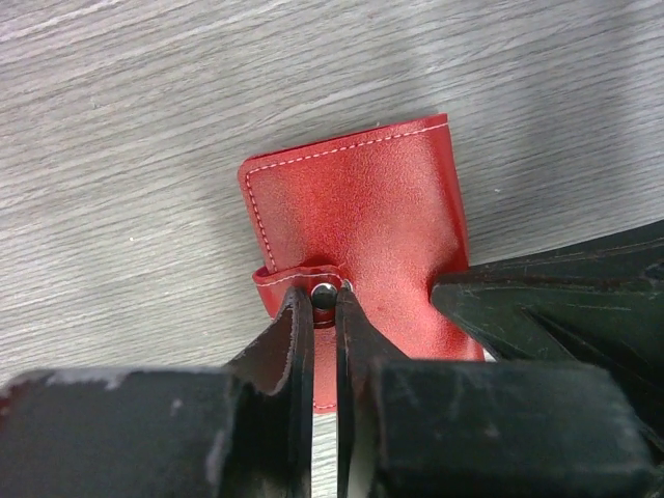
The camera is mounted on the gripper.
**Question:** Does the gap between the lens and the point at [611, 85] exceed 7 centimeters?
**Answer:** Yep.

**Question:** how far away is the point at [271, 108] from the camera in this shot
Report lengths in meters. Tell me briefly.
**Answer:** The depth of the point at [271, 108] is 0.149 meters.

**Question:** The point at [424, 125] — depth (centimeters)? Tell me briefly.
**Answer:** The point at [424, 125] lies at roughly 13.5 centimeters from the camera.

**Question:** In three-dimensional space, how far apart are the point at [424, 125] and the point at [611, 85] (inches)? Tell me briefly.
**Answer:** The distance of the point at [424, 125] from the point at [611, 85] is about 2.9 inches.

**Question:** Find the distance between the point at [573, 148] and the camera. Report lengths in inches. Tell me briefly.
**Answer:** In this image, the depth of the point at [573, 148] is roughly 6.0 inches.

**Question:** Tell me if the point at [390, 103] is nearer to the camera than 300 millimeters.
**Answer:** Yep.

